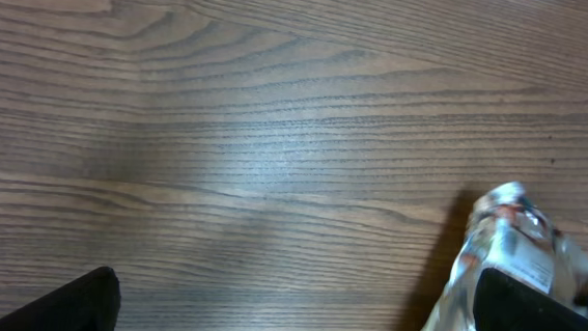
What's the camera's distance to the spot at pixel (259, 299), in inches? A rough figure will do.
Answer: About 10 inches
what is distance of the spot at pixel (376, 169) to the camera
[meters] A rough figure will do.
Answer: About 0.27 meters
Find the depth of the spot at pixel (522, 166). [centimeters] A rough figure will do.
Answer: About 30 centimeters
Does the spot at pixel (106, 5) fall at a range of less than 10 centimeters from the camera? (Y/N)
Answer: N
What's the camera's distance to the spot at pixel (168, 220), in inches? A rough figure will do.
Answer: About 9 inches
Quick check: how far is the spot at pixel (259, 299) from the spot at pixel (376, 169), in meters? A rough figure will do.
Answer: About 0.13 meters
